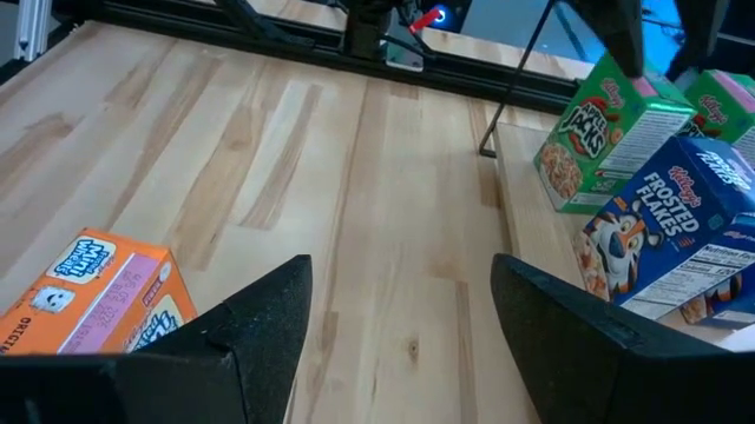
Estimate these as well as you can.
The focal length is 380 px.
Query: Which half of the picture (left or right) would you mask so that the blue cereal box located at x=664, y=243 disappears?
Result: Right
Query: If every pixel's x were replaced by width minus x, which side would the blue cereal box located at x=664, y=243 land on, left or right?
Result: Left
